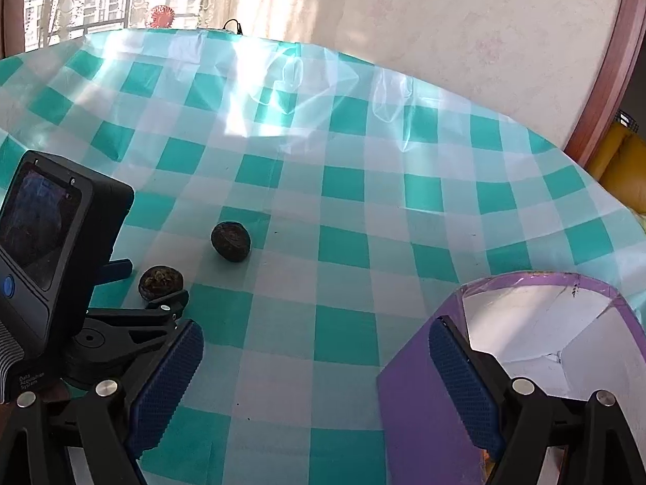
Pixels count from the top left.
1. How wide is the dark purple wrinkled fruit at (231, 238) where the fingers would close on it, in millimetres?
37 millimetres
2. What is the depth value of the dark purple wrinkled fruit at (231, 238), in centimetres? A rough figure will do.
29 centimetres
